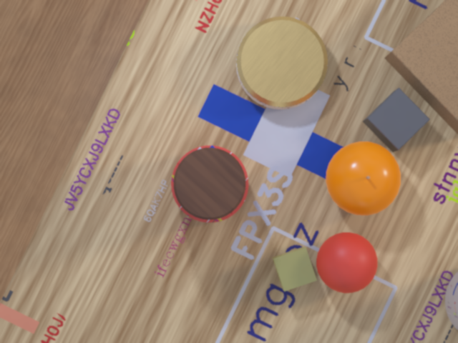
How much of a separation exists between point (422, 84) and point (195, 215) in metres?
0.25

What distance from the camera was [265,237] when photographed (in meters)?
1.18

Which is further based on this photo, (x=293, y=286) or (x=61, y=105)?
(x=61, y=105)

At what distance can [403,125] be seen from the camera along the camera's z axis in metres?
1.14

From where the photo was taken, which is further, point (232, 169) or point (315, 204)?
point (315, 204)

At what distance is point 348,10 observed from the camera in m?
1.19

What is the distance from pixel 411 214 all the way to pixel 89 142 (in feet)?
1.03

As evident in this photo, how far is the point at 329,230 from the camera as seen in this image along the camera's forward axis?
1.18 m

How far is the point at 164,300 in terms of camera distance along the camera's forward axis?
118.0cm

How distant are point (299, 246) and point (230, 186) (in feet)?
0.46

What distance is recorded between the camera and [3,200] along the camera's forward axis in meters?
2.13

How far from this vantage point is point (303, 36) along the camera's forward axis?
1.15 meters

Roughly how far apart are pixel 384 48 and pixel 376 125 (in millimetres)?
88

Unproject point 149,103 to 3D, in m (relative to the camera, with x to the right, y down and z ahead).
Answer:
(-0.075, -0.065, 1.185)

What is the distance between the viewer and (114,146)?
118.4cm

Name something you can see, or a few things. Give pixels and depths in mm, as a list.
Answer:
- jar (210, 184): 1073 mm
- ball (346, 262): 1125 mm

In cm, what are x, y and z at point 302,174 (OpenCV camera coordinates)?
(7.0, 0.3, 118.4)
